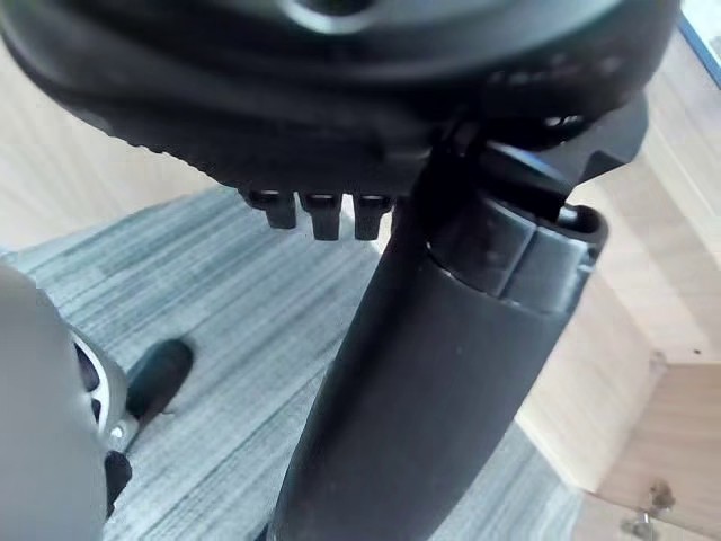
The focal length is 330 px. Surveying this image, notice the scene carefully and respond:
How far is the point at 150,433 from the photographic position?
0.479 m

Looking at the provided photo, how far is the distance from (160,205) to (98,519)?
51.4cm

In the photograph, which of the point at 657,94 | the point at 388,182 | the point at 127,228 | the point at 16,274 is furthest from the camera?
the point at 127,228

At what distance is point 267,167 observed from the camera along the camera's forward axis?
2.59 inches

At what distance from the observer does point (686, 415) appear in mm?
614

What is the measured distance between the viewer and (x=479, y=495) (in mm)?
623

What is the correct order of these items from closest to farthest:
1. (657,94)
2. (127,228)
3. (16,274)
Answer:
(16,274) < (657,94) < (127,228)

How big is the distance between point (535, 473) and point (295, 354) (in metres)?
0.532

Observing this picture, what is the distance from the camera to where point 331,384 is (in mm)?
62

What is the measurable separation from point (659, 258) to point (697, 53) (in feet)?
1.503

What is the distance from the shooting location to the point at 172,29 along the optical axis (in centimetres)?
3.7

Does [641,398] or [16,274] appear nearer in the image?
[16,274]

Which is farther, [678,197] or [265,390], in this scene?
[265,390]

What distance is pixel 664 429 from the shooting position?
2.042 feet

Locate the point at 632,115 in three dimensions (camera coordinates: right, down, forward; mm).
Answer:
(47, -31, 60)

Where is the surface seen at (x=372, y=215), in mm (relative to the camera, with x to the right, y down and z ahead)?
(-1, -29, 131)

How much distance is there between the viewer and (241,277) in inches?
22.07

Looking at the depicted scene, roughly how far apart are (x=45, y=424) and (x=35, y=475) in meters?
0.017

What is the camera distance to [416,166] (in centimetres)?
6.1

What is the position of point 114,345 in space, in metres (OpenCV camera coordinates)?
(-0.373, 0.081, 0.485)

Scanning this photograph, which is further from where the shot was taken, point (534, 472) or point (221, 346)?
point (534, 472)

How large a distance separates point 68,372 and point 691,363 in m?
0.968

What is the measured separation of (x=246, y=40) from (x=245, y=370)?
21.83 inches
